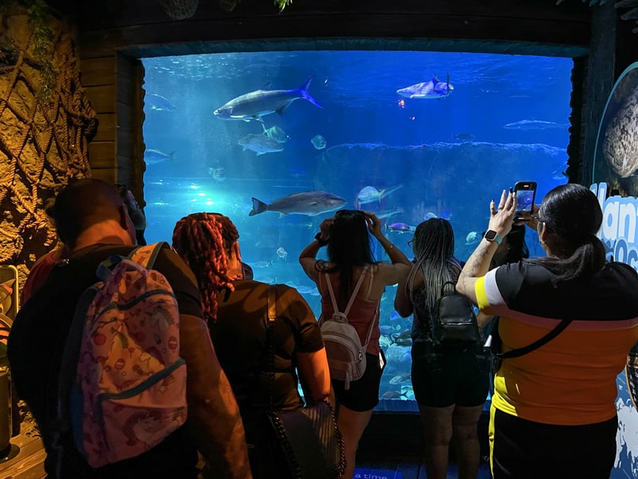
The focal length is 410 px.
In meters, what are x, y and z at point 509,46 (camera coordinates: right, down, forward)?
(1.65, -1.67, 3.58)

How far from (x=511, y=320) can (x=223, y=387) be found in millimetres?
1133

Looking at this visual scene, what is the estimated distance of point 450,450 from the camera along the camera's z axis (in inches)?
134

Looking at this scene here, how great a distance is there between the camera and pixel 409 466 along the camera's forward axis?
3340mm

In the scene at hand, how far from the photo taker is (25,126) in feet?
10.6

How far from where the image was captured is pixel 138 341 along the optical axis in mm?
1020

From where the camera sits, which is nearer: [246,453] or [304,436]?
[246,453]

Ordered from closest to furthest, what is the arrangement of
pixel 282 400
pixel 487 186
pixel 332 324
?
1. pixel 282 400
2. pixel 332 324
3. pixel 487 186

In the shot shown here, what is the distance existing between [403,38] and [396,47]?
0.57 feet

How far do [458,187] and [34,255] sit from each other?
19.7m

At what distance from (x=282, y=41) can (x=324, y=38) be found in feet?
1.20

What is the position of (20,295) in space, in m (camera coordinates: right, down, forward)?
(-2.33, 0.44, 3.23)

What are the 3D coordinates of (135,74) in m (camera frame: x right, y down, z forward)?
(-1.79, -1.61, 4.03)

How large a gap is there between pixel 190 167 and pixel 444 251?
41579 millimetres

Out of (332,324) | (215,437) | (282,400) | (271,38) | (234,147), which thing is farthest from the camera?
(234,147)

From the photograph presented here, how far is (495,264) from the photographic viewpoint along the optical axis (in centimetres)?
268

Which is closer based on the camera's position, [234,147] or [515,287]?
[515,287]

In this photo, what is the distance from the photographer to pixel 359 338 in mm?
2567

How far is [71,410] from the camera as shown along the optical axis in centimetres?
104

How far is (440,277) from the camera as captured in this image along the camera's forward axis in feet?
8.33

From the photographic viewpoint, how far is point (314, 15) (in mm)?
3545

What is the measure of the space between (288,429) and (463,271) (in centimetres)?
98

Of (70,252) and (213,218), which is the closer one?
(70,252)
